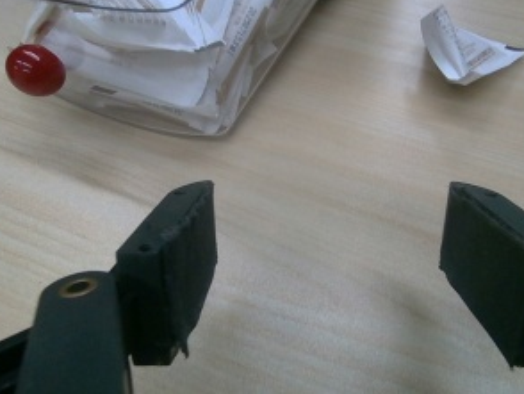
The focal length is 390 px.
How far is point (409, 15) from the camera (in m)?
0.22
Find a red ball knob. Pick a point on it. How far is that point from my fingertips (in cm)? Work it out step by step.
Where the fingertips would meet: at (324, 202), depth ≈ 11.2 cm
Red ball knob: at (34, 68), depth ≈ 12.7 cm
Forward = object depth - fingertip depth = 12.7 - 11.2 = 1.5 cm
Right of the fingertips ≈ -9.4 cm
Down from the fingertips ≈ -4.3 cm
Straight-line distance = sqrt(forward^2 + right^2 + down^2) = sqrt(1.5^2 + (-9.4)^2 + (-4.3)^2) = 10.4 cm
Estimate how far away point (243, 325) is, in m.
0.11
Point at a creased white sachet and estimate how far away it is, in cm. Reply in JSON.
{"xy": [487, 59], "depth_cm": 18.0}
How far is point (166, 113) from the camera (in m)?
0.14
